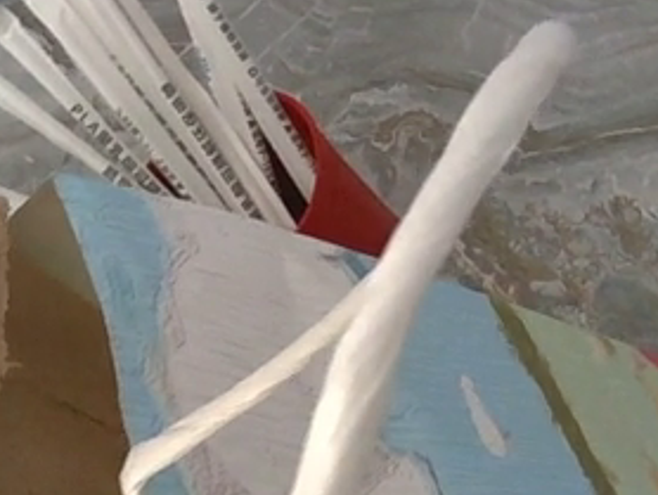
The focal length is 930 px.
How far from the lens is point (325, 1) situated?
1.912 ft

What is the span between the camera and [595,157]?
1.479 feet

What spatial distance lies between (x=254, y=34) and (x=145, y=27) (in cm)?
20.8

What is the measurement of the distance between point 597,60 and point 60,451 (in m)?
0.38

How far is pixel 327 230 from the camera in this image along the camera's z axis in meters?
0.38

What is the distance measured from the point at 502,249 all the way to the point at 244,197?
0.12 meters

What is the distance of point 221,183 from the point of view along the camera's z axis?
418 millimetres

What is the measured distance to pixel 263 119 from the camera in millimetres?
403

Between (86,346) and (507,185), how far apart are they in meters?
0.34

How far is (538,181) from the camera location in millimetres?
459

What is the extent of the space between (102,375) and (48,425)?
0.01m

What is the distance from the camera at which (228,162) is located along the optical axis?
1.378 ft

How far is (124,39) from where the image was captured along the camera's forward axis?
0.39 metres

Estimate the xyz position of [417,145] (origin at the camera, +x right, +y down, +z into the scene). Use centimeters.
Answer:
(4.5, -5.1, 50.2)

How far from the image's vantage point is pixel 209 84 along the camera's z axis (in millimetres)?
417

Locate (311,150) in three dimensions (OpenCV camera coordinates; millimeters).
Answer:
(-9, -41, 412)

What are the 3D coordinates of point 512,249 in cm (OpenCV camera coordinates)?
(8.4, 0.2, 44.9)

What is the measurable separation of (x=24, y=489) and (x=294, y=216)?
1.001ft
